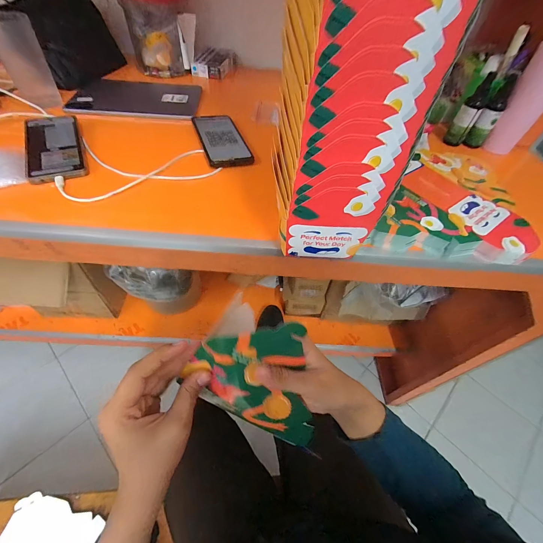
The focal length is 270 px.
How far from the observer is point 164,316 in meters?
1.010

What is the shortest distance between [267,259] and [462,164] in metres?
0.383

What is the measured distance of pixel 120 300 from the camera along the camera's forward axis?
1.003 m

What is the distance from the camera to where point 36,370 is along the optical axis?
1028 mm

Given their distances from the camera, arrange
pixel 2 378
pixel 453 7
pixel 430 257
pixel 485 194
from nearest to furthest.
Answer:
pixel 453 7, pixel 430 257, pixel 485 194, pixel 2 378

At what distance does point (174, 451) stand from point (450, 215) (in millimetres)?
434

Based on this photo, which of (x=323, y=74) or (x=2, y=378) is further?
(x=2, y=378)

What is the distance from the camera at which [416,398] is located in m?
1.034

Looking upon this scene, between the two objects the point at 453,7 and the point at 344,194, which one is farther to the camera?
the point at 344,194

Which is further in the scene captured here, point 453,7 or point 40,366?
point 40,366

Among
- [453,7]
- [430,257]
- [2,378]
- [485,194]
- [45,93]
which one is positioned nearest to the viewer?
[453,7]

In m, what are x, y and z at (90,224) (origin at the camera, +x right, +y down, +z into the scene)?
(-0.245, -0.064, 0.369)

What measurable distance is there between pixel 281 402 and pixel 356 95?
0.868 feet

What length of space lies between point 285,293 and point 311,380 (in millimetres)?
779

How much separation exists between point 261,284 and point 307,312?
0.226m

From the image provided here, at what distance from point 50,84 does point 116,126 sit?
17.1 cm

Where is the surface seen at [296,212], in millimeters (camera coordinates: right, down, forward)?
(26, -62, 285)

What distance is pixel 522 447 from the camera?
1.035 m

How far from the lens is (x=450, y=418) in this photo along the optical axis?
3.964 feet

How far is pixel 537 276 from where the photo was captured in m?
0.533

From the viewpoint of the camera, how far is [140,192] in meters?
0.413

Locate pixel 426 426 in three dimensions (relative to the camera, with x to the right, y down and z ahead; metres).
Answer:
(0.584, 0.585, 1.025)

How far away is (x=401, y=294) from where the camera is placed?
774mm
